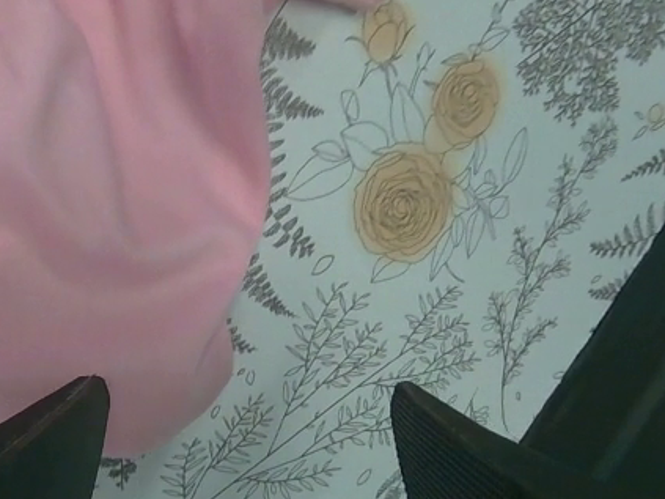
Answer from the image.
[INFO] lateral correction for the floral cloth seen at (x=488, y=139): 9 cm right
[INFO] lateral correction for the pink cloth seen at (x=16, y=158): 5 cm left
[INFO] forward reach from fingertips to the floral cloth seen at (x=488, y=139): 11 cm
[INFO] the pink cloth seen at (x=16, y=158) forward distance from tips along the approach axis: 4 cm
